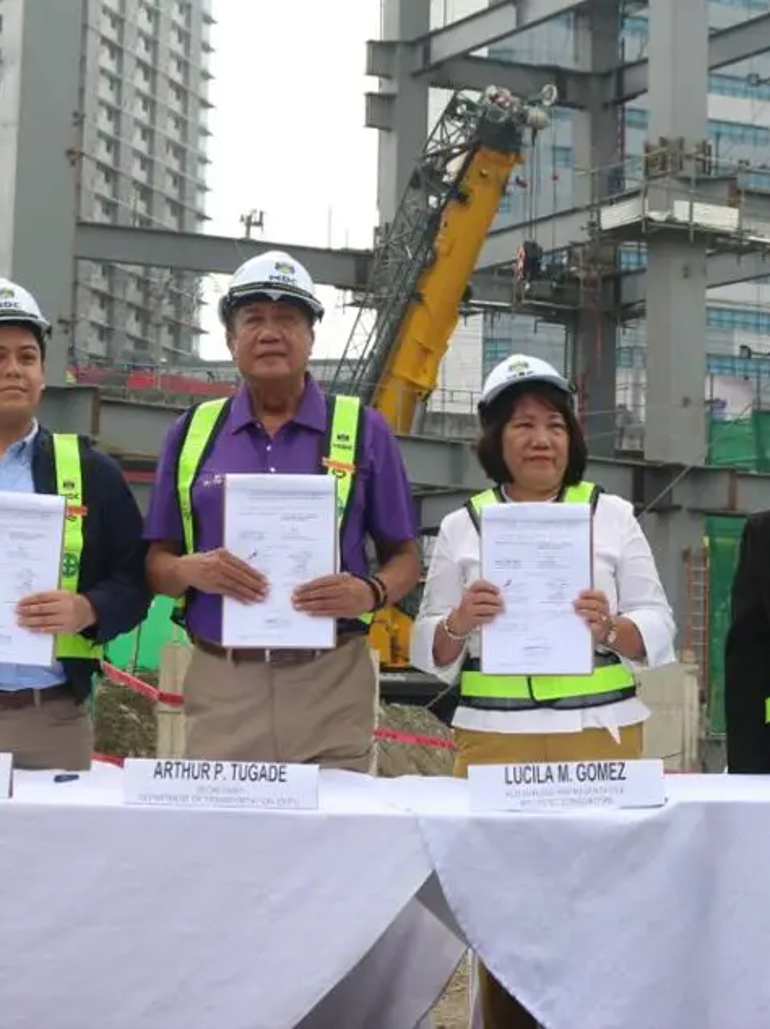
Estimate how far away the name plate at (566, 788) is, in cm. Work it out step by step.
Edge pixels: (468, 790), (665, 782)
True size ≈ 38.4 cm
Apparent size = √((665 - 468)² + (790 - 782)²) = 197 px
Focal length ≈ 1510 px
Depth = focal length × true size / apparent size = 1510 × 38.4 / 197 = 294.3 cm
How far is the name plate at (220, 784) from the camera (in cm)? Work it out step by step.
Edge pixels: (124, 782), (318, 788)
True size ≈ 37.1 cm
Apparent size = √((318 - 124)² + (788 - 782)²) = 194 px
Depth = focal length × true size / apparent size = 1510 × 37.1 / 194 = 288.8 cm
